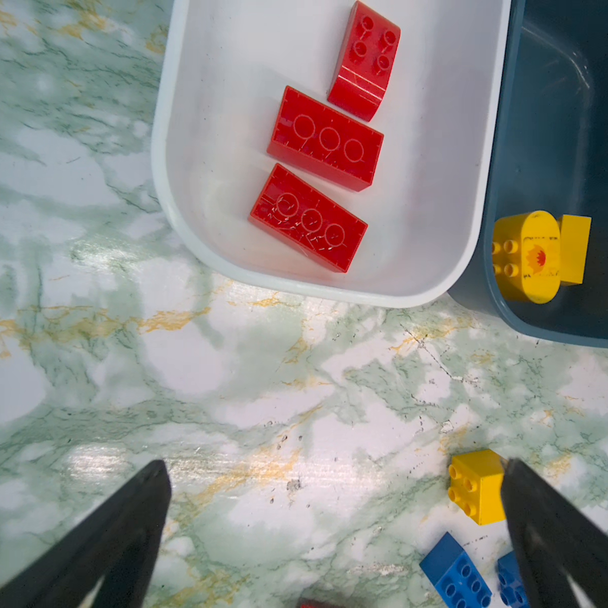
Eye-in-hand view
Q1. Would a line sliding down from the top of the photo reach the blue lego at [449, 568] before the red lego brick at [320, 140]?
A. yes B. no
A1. B

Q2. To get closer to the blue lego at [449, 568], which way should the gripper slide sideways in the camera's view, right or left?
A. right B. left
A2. A

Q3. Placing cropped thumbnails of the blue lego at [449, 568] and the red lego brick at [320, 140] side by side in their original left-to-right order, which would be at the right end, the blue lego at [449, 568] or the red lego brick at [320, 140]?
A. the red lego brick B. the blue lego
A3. B

